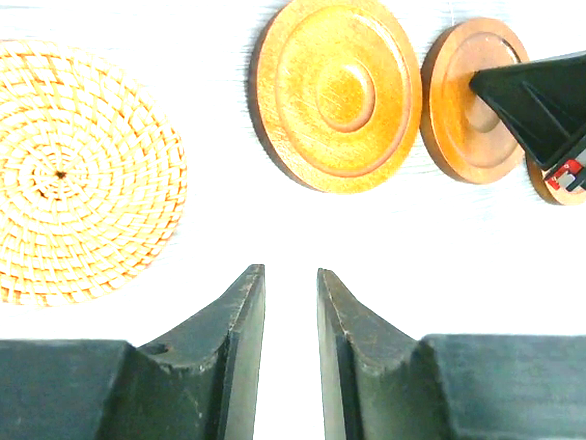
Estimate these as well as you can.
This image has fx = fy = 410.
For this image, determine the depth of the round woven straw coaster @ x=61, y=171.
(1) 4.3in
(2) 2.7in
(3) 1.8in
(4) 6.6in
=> (4) 6.6in
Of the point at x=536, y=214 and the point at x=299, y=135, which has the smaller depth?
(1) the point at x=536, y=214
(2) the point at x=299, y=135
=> (2) the point at x=299, y=135
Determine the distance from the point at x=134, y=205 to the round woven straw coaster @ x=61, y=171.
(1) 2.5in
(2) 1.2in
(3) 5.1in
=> (2) 1.2in
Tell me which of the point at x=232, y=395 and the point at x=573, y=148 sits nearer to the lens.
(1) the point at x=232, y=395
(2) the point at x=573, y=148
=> (1) the point at x=232, y=395
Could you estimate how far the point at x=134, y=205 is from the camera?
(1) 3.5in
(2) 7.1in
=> (2) 7.1in
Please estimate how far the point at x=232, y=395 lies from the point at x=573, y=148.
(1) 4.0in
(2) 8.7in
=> (2) 8.7in
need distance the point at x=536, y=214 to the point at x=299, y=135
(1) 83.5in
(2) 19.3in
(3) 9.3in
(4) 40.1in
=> (3) 9.3in
